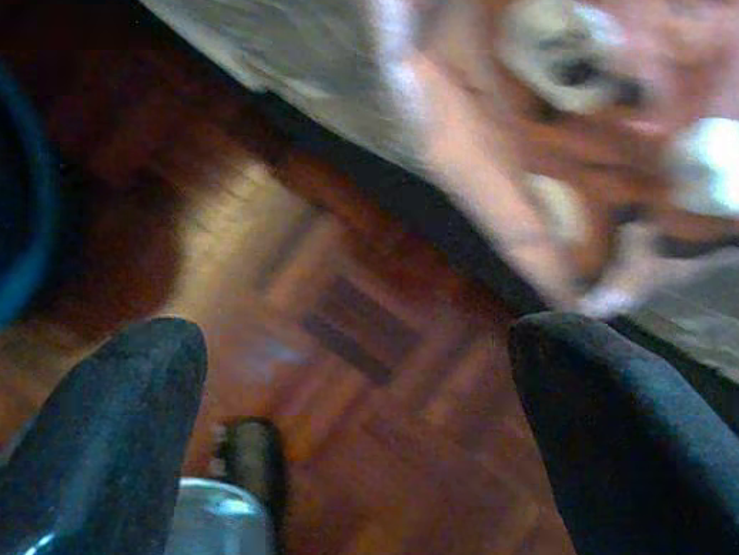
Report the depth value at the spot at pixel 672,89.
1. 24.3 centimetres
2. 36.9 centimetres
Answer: 1
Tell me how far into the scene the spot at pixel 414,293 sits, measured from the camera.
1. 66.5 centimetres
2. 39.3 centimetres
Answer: 1
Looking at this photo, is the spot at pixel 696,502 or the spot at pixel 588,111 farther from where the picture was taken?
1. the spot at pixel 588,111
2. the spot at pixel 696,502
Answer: 1
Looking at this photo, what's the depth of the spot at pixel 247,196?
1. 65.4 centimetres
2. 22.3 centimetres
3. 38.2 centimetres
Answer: 1
